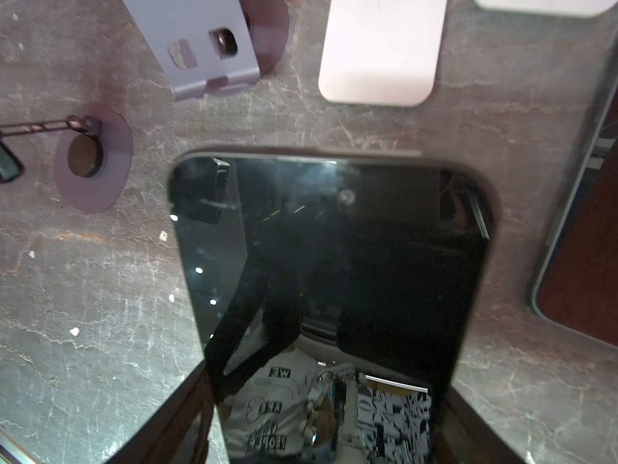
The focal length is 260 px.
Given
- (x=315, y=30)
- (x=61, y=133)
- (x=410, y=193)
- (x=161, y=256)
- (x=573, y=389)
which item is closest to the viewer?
(x=410, y=193)

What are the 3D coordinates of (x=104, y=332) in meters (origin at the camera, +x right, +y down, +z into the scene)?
(-0.164, 0.075, 0.212)

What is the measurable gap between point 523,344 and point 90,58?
1.193 ft

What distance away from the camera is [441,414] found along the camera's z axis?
0.07 metres

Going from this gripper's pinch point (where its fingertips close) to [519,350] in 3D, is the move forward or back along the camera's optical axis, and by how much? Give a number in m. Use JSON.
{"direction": "forward", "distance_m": 0.043}

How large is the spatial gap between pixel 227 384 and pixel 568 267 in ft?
0.53

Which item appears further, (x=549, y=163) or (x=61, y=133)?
(x=61, y=133)

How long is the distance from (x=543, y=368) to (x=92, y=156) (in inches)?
12.79

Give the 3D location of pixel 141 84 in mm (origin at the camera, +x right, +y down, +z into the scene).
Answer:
(-133, -109, 204)

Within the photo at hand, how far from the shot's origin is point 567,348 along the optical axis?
134mm

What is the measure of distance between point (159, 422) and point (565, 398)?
0.18m

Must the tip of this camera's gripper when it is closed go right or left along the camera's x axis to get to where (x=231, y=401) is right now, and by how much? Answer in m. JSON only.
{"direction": "left", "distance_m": 0.025}

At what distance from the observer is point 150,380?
0.655 feet

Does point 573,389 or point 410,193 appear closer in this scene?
point 410,193

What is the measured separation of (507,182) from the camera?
0.14 meters

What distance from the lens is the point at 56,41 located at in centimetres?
22.8

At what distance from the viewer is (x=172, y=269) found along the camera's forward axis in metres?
0.20

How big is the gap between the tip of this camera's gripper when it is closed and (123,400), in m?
0.20

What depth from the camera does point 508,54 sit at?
139 millimetres

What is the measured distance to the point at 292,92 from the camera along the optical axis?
0.17m

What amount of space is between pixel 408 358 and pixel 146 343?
20.7cm

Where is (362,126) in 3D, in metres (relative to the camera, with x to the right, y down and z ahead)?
(0.033, -0.061, 0.160)

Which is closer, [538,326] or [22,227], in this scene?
[538,326]

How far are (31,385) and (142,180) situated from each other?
0.20m

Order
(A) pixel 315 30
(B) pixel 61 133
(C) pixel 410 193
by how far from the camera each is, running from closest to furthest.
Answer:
(C) pixel 410 193 → (A) pixel 315 30 → (B) pixel 61 133

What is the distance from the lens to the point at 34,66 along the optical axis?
235 mm

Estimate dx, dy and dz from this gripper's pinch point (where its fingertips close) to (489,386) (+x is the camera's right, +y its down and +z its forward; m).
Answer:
(0.098, 0.030, 0.047)
